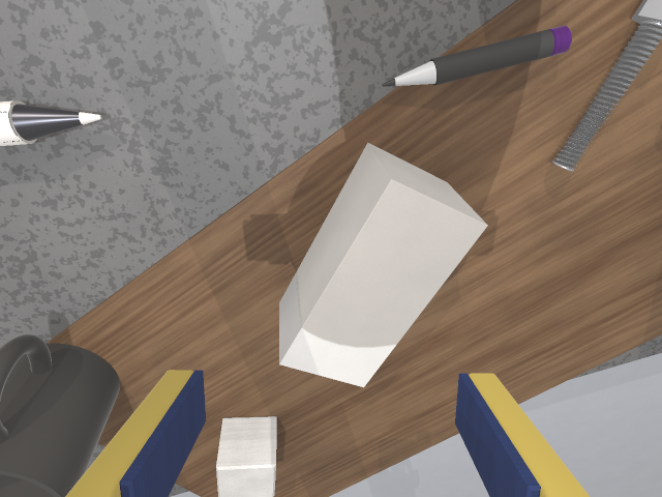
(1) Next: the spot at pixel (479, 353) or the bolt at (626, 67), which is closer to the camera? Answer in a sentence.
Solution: The bolt at (626, 67) is closer.
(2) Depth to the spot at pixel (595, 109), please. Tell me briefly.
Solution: Somewhere near 194 millimetres.
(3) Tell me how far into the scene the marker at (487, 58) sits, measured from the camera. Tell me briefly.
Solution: 177 millimetres.
